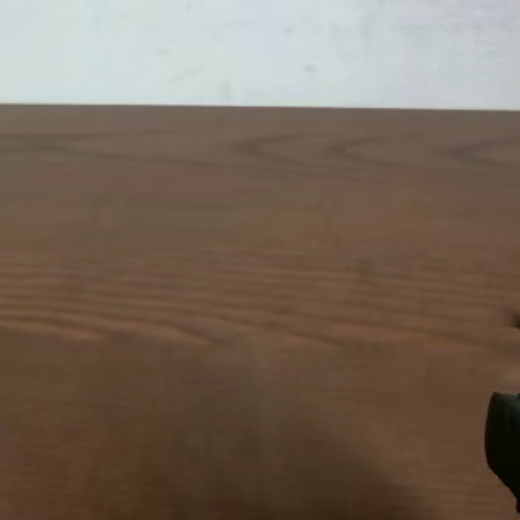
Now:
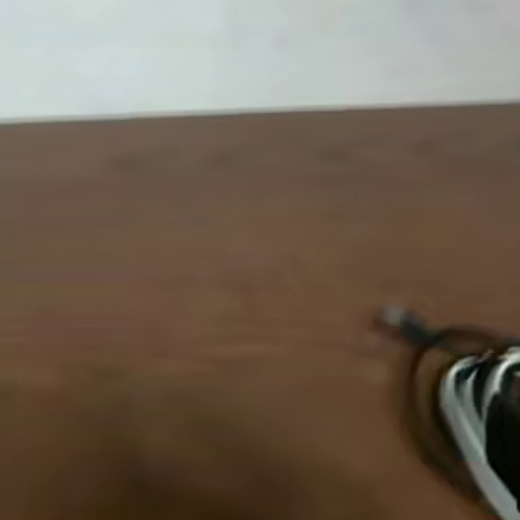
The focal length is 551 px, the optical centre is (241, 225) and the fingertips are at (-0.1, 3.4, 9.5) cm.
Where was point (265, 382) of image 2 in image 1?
[389, 365]
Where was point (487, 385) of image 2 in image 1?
out of view
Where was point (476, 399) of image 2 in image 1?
out of view
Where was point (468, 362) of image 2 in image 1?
out of view
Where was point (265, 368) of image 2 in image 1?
[389, 352]
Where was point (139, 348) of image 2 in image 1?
[253, 321]
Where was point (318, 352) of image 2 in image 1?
[449, 341]
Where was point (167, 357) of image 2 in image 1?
[283, 332]
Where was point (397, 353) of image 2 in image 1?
out of view
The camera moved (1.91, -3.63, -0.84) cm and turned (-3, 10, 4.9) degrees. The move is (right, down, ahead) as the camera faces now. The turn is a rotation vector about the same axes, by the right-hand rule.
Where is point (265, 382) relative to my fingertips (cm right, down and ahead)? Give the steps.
Match in image 1: (389, 365)
Lens distortion: small
With the camera's turn undone = (389, 365) rotated by (3, -10, -4.9) degrees = (298, 322)
Parallax in y = 322 − 382 = -60 px
Pixels from centre = 322 − 225 = 97 px
Depth = (focal length × move down − pixels from centre × move ahead) / parallax = (551 × (-3.63) − 97 × (-0.84)) / (-60) = (-2000.13 − (-81.48)) / (-60) = -1918.65 / (-60) = 32.0 cm
Right of the camera = (x − centre x) × depth / focal length = (265 − 241) × 32.0 / 551 = 1.4 cm
Down from the camera = (y − centre y) × depth / focal length = (382 − 225) × 32.0 / 551 = 9.1 cm
Offset = (right, down, depth) − fingertips = (1.4, 9.1, 32.0) − (-0.1, 3.4, 9.5) = (1.5, 5.7, 22.5) cm
Is that point where the fingertips would close? no
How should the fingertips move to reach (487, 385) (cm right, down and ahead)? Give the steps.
Match in image 1: out of view, so can't triangulate
Depth ≈ 29.1 cm
Right of the camera ≈ 13.1 cm
Down from the camera ≈ 8.6 cm
Offset = (right, down, depth) − fingertips = (13.1, 8.6, 29.1) − (-0.1, 3.4, 9.5) = (13.2, 5.2, 19.6) cm
Is that point where the fingertips would close? no
